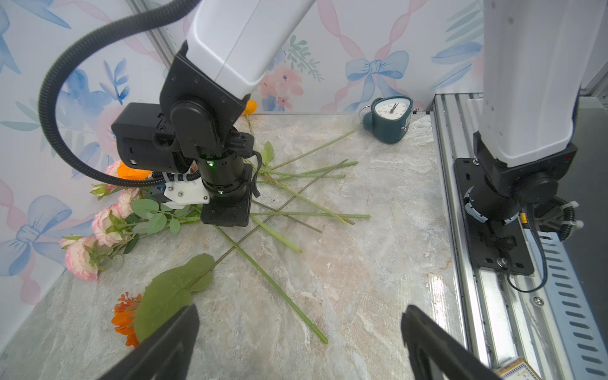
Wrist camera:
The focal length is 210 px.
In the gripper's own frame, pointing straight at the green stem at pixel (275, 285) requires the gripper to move down.
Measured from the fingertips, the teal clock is 43 cm away.
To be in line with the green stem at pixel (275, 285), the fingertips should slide 4 cm left.
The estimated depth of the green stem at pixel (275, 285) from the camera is 33 cm.
